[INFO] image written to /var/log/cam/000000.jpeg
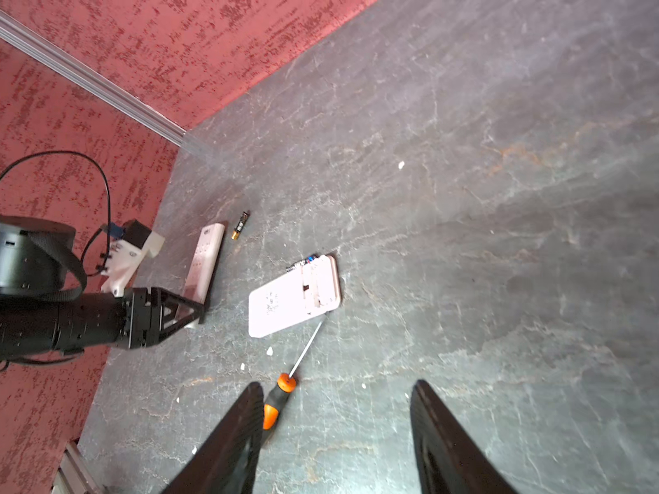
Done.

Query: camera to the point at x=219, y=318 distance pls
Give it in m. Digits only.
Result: 0.40
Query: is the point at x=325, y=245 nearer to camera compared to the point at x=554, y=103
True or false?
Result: false
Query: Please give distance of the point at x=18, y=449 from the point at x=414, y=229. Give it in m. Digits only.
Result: 0.83
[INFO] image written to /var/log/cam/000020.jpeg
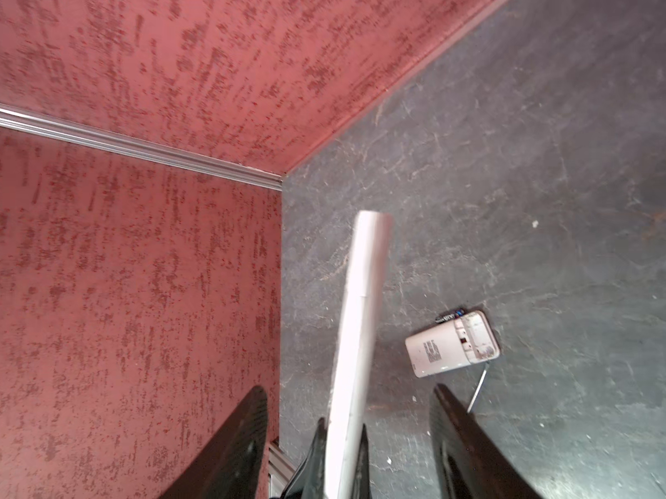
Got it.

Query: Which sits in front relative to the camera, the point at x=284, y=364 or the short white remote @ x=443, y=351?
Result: short white remote @ x=443, y=351
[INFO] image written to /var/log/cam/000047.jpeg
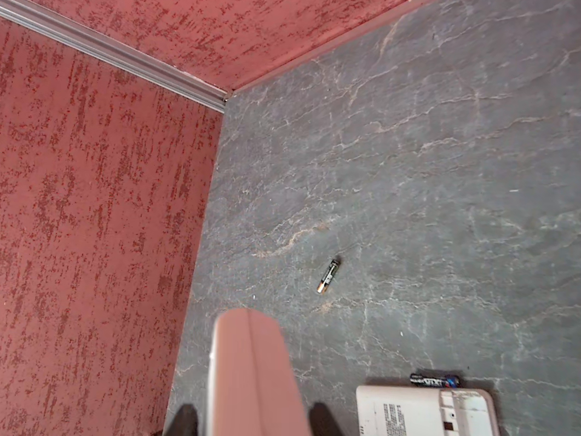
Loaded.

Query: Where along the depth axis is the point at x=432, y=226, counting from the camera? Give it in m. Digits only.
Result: 0.39
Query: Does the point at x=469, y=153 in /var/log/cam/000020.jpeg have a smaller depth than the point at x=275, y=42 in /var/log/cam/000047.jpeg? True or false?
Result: true
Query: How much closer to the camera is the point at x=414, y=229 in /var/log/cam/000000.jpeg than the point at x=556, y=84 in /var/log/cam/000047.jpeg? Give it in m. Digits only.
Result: 0.08
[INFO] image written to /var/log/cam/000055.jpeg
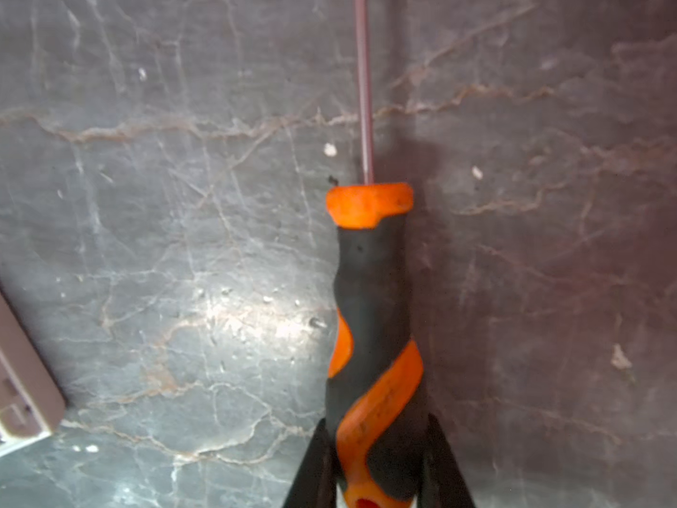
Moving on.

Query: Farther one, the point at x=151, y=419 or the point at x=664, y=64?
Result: point at x=151, y=419
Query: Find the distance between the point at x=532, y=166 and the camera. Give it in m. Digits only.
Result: 0.08
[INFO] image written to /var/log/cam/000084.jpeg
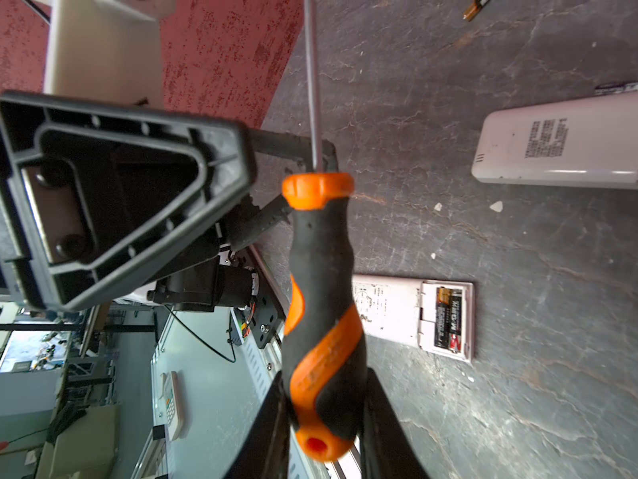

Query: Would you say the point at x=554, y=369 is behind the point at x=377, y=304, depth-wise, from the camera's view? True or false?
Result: false
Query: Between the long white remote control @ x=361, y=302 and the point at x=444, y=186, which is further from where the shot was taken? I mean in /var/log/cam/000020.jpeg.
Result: point at x=444, y=186
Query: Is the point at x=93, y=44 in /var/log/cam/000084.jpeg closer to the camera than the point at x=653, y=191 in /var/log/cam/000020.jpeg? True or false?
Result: true
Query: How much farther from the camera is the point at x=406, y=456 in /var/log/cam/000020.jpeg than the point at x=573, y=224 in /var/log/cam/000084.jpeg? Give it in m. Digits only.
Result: 0.25
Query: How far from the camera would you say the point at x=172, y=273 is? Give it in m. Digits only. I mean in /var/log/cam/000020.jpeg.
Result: 0.73
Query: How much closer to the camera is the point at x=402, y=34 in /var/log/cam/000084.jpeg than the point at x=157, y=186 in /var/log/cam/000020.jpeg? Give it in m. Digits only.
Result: 0.41
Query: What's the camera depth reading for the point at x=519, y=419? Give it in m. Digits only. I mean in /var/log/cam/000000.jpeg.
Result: 0.17
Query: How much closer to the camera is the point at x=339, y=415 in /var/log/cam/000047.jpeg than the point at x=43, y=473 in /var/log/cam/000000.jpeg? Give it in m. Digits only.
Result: 0.14
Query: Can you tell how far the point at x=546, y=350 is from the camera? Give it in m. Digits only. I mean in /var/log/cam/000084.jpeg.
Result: 0.18
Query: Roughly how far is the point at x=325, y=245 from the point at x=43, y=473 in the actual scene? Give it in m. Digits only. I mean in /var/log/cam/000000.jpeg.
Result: 0.75
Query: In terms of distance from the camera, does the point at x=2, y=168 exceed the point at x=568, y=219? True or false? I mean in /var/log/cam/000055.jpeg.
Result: true
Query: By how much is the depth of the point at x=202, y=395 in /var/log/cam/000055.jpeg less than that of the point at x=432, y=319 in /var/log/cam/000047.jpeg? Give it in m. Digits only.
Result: 0.26
